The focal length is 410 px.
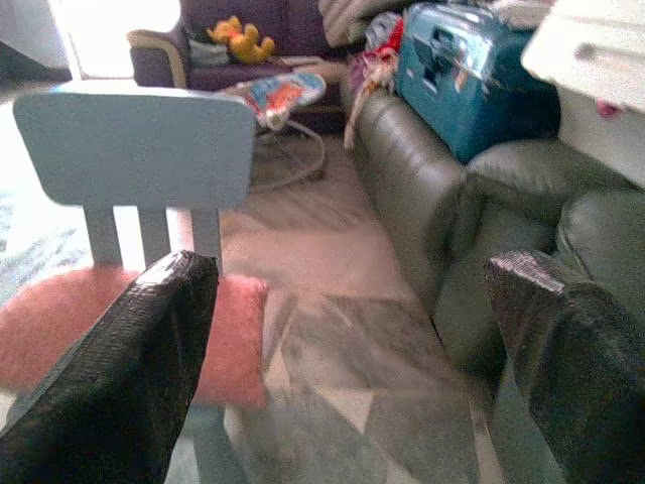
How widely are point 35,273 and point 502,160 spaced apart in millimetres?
1213

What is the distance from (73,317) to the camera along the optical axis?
1.887 ft

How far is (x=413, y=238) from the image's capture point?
0.926m

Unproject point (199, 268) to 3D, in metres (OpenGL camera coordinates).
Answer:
(-0.026, -0.007, -0.087)

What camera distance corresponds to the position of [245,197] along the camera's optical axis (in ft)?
2.109

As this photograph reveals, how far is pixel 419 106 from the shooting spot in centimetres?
104.5

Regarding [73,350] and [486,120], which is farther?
[486,120]

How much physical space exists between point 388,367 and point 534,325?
0.911 metres

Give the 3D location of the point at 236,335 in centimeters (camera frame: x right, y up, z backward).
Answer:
(-12.2, -13.8, -57.6)

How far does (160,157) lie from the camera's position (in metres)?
0.610

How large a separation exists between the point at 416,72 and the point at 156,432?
44.09 inches

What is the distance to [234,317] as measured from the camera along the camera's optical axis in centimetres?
60.0

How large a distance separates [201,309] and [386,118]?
1.137m

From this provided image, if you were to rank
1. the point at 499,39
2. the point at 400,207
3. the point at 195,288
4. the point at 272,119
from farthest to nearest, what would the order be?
the point at 272,119
the point at 400,207
the point at 499,39
the point at 195,288

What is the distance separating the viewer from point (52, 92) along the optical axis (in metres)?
0.569

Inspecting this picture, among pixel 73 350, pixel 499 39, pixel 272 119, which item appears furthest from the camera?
pixel 272 119

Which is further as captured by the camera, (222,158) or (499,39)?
(499,39)

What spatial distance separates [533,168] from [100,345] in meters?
0.667

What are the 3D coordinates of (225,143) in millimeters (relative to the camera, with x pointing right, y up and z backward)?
(-145, 139, -606)

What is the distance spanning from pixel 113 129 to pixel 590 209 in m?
0.654

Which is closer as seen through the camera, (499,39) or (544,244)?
(544,244)

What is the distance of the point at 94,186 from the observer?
621mm

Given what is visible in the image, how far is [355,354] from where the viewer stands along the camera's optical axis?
0.965 metres
